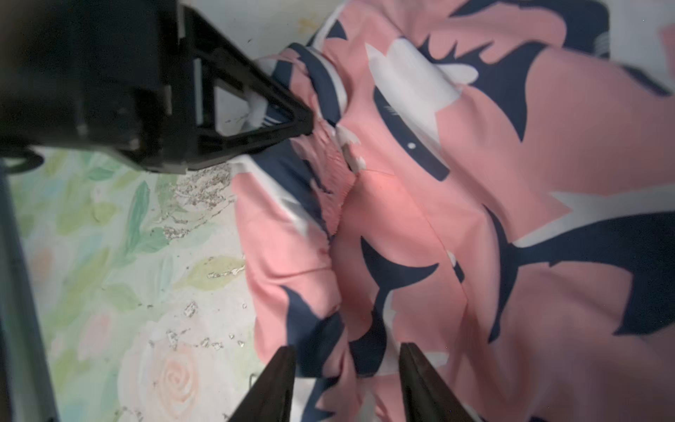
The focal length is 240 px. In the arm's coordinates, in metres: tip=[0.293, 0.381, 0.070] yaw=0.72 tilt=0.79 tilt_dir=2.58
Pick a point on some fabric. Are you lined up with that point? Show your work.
Fabric: pixel (462, 222)
Spot straight below the gripper: (352, 339)
Error right in the picture ≈ 0.057 m
Error up in the picture ≈ 0.054 m
Picture right, in the arm's axes = (cos(yaw), sin(yaw)) = (cos(0.72), sin(0.72)) = (0.752, 0.659)
Picture up, in the arm's axes = (-sin(yaw), cos(yaw)) = (-0.659, 0.752)
Move = error right × picture right + error up × picture up = 0.057 × (0.752, 0.659) + 0.054 × (-0.659, 0.752) = (0.007, 0.078) m
Target = tip + move = (0.293, 0.381) + (0.007, 0.078) = (0.300, 0.459) m
Distance to move = √(0.007² + 0.078²) = 0.078 m
Lined up (within 0.02 m)? 0.078 ≥ 0.02, so no
